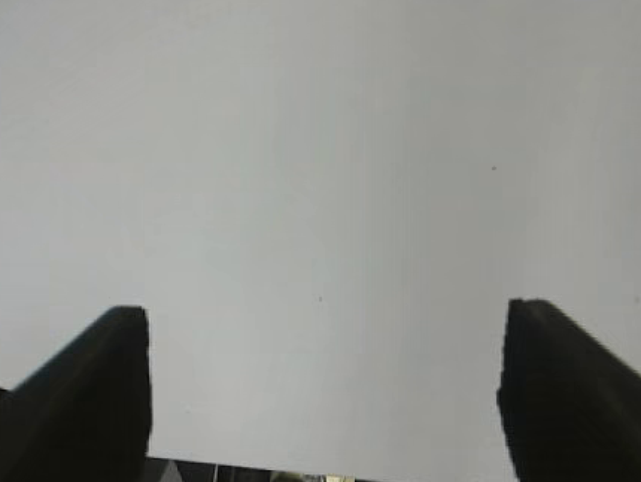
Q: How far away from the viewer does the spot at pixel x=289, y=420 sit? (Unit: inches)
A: The depth is 13.5 in.
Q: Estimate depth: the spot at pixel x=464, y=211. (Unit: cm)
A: Roughly 34.0 cm.
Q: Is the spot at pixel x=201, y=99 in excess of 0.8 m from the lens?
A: nope
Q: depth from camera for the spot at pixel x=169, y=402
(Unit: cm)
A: Estimated at 33.9 cm.
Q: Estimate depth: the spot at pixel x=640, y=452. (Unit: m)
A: That's 0.077 m.
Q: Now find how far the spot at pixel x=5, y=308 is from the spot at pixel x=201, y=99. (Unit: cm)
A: I'd say 12.7 cm.
